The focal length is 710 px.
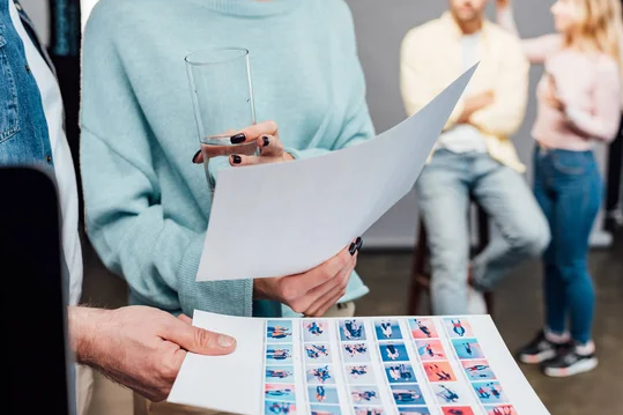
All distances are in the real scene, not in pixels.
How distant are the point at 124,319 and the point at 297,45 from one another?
1.74ft

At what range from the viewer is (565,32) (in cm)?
292

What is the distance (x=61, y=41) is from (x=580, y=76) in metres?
2.48

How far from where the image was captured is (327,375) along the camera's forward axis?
0.71 metres

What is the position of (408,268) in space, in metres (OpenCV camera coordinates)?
(0.56, 0.36, 4.11)

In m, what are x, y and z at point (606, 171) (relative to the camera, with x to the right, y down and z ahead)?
(1.88, -0.23, 4.49)

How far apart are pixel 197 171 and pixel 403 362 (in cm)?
44

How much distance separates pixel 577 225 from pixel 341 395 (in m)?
2.38

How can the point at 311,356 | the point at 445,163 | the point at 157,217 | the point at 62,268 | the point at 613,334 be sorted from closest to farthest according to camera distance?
the point at 62,268
the point at 311,356
the point at 157,217
the point at 445,163
the point at 613,334

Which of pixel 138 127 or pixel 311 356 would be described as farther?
pixel 138 127

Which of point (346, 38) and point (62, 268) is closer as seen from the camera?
point (62, 268)

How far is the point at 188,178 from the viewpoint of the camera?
1.01 m

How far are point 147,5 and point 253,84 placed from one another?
19 cm

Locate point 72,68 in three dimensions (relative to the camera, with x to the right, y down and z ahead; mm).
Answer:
(-1261, -731, 3753)

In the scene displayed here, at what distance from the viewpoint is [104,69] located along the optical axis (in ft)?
3.30

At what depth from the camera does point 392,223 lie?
4422 millimetres

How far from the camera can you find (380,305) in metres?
3.51

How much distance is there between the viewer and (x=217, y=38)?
1057mm

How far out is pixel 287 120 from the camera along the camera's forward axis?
1073 millimetres

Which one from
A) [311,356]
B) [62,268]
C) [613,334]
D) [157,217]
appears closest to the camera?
[62,268]

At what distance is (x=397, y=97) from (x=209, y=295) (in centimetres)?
344

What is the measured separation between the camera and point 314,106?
1.07 metres

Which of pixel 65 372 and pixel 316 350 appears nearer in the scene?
pixel 65 372
